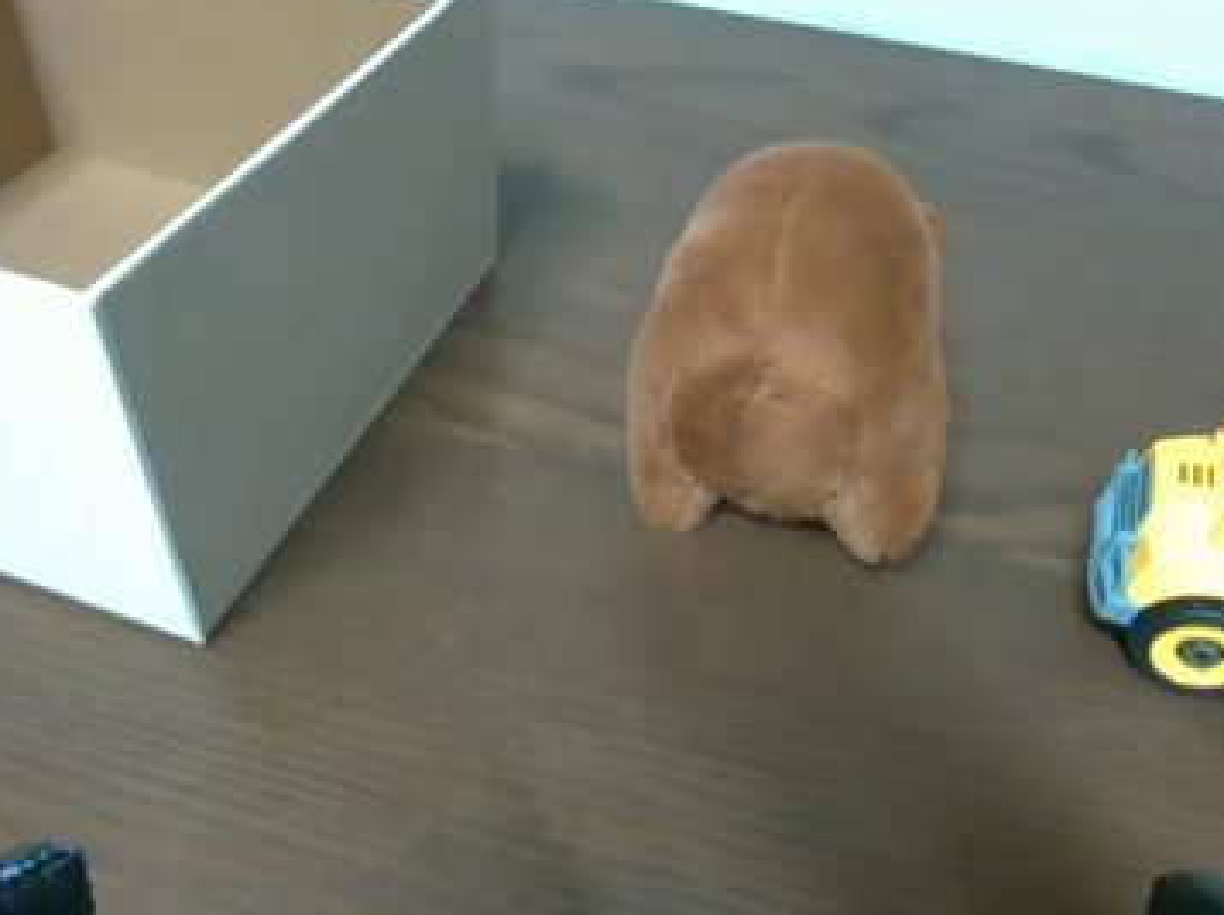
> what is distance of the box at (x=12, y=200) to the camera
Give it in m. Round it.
Its depth is about 0.39 m.
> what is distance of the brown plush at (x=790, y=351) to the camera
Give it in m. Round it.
Its depth is about 0.27 m.
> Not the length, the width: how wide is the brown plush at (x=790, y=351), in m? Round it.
I'd put it at 0.08 m.
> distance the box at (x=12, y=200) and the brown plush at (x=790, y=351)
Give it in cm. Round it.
Around 30 cm.
